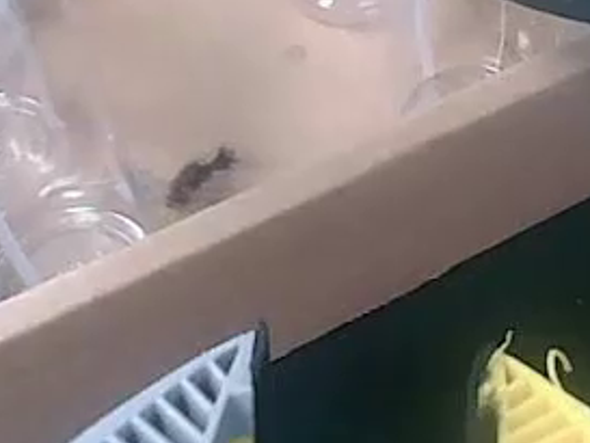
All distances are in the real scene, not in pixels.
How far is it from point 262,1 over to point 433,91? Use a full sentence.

The distance separating point 262,1 and point 433,91 is roughly 5.7 cm.

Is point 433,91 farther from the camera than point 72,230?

yep

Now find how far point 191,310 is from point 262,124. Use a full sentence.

The distance separating point 262,124 and point 191,310 is roughly 8.1 cm.

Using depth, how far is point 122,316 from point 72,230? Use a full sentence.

The straight-line distance between point 122,316 and point 72,230 is 2.9 cm.

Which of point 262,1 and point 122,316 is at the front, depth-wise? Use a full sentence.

Between point 122,316 and point 262,1, the nearer to the camera turns out to be point 122,316.

